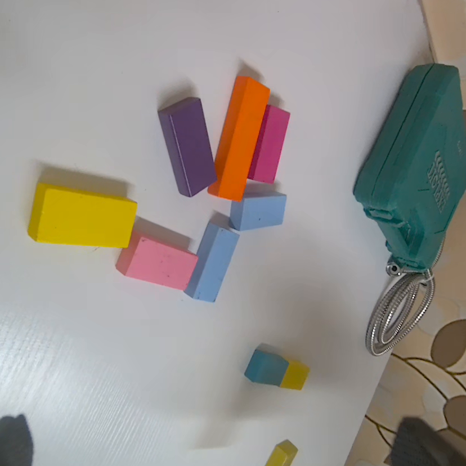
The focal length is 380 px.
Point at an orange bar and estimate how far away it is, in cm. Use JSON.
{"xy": [249, 101], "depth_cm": 29.0}
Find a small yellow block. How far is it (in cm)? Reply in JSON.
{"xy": [76, 218], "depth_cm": 22.1}
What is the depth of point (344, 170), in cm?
44.1
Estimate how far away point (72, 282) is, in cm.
24.5
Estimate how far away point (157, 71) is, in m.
0.246
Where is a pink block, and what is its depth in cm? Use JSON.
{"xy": [275, 122], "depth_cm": 31.7}
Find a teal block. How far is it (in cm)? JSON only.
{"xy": [267, 368], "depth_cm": 41.6}
